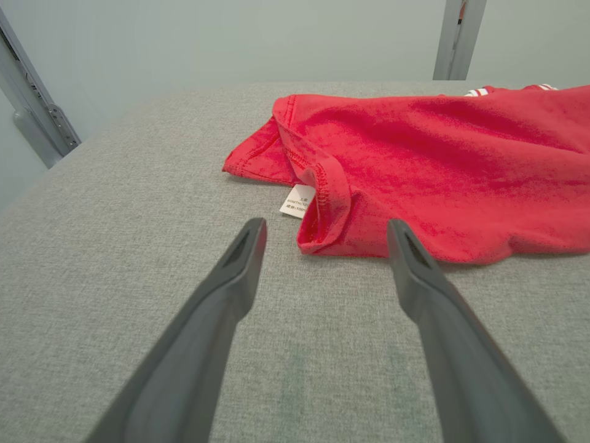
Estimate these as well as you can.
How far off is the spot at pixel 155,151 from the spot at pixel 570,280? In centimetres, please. 34.2 centimetres
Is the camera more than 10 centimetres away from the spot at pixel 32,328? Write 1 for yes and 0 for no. 1
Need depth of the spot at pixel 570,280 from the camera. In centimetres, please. 15.4 centimetres
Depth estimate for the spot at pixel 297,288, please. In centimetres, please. 17.4 centimetres
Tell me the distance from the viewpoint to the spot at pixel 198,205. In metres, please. 0.230 metres
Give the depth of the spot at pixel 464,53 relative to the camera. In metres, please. 0.593 metres
